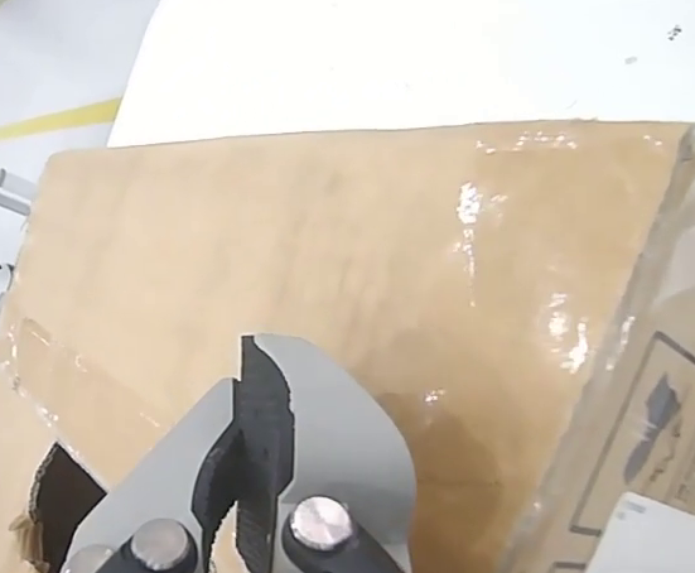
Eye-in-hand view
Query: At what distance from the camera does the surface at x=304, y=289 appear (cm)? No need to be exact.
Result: The depth is 15 cm.
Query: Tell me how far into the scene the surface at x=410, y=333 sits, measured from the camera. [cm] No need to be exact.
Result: 13 cm.
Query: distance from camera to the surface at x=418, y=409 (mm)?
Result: That's 122 mm.
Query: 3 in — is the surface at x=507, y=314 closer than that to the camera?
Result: no
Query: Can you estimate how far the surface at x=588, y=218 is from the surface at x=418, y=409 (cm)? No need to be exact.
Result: Best guess: 5 cm.
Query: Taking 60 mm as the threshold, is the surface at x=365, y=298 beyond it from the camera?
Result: yes
